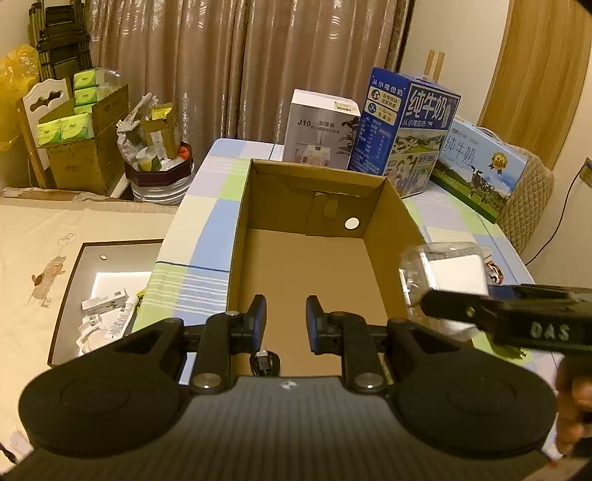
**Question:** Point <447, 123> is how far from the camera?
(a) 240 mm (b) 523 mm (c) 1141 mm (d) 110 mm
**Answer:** (b) 523 mm

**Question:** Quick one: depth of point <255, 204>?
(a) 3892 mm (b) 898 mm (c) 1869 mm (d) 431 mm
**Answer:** (d) 431 mm

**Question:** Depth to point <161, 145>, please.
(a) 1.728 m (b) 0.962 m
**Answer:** (b) 0.962 m

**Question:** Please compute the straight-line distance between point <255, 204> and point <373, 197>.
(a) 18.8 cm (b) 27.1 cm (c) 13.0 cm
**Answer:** (a) 18.8 cm

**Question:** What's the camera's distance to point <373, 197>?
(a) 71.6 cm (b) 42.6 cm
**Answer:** (b) 42.6 cm

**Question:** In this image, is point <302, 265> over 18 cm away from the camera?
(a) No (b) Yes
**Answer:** (b) Yes

